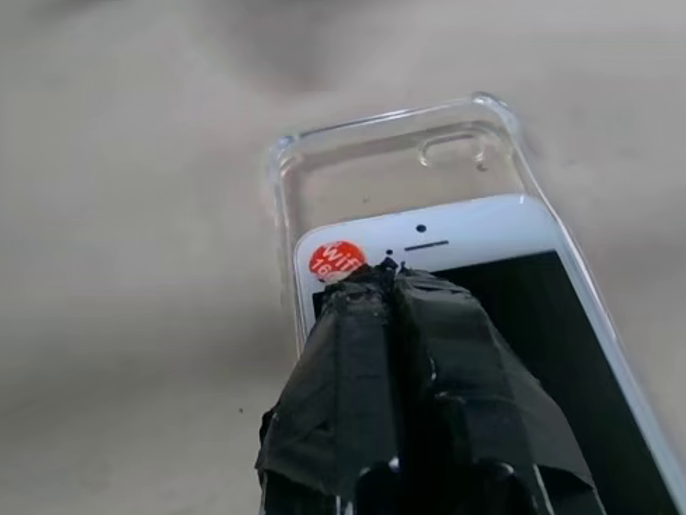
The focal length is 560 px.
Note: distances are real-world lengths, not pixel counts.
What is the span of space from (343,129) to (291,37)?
36 millimetres

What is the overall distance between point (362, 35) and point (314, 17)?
1.6 cm

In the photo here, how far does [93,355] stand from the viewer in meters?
0.114

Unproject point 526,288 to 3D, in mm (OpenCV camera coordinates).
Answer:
(37, 6, 113)

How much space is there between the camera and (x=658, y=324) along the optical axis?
0.359 ft

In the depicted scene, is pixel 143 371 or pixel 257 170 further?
pixel 257 170

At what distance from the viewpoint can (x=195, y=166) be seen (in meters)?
0.135

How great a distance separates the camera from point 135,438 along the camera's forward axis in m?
0.105

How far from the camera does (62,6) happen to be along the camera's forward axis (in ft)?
0.542

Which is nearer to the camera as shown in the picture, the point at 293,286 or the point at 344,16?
the point at 293,286

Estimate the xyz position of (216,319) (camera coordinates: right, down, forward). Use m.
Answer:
(-0.027, 0.013, 0.116)

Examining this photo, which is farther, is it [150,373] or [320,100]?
[320,100]

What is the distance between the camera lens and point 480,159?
131 millimetres

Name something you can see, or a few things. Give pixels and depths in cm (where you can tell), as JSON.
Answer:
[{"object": "white smartphone", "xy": [477, 228], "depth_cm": 11.9}, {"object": "clear plastic phone case", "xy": [379, 150]}]

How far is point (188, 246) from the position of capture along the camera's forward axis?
12.5 cm

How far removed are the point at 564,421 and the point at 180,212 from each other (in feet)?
0.313

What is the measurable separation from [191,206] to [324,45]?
59 millimetres

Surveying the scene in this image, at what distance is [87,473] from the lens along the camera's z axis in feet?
0.337
